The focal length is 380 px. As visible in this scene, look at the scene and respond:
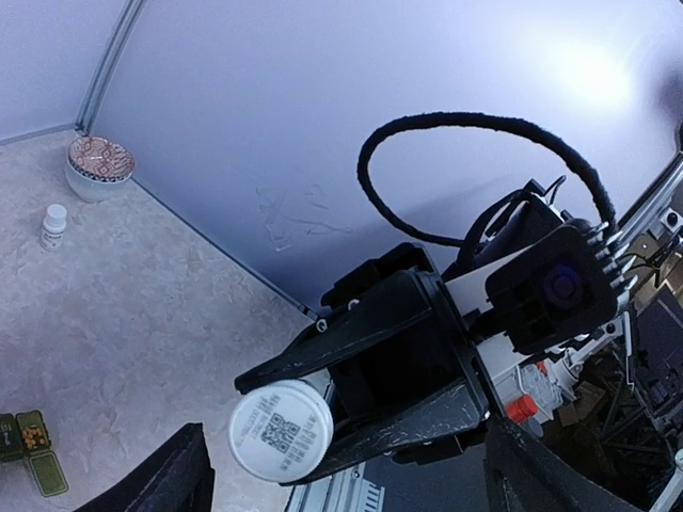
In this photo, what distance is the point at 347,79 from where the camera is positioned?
58.4 cm

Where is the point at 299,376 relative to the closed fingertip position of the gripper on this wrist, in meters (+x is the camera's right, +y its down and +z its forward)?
(-0.014, -0.015, 0.016)

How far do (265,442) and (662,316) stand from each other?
15.698ft

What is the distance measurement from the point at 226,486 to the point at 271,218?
48.4 cm

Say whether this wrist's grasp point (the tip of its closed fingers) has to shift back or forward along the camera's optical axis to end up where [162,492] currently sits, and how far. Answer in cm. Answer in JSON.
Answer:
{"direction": "back", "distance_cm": 3.1}

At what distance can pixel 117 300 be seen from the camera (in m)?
0.436

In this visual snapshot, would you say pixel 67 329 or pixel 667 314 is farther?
pixel 667 314

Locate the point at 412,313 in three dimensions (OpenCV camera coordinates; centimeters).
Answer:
(2.6, 2.1, 14.1)

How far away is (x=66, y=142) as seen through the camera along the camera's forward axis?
57.4 centimetres

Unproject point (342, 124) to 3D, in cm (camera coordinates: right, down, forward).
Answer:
(-0.1, -22.5, 61.7)

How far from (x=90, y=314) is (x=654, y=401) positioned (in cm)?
405.7

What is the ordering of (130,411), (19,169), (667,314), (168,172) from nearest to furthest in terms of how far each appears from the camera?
(130,411) < (19,169) < (168,172) < (667,314)

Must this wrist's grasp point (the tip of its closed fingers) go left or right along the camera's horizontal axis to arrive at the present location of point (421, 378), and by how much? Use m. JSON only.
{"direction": "right", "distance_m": 0.032}

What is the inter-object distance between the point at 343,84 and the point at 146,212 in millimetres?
404

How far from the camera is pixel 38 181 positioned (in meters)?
0.466

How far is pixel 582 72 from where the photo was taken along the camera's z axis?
499 mm

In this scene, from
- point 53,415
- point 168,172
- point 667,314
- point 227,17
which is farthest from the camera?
point 667,314

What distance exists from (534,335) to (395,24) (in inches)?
22.96

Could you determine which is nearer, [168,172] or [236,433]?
[236,433]

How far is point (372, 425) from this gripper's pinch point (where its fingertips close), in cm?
2.4

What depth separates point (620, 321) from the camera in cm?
67.4

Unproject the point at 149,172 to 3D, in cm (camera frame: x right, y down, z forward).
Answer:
(-40.8, -17.9, 71.5)

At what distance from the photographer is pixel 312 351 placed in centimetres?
11.6

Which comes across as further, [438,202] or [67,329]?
[438,202]

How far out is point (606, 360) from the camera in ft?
10.701

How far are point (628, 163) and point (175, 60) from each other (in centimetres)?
87.4

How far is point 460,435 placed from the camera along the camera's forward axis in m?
0.153
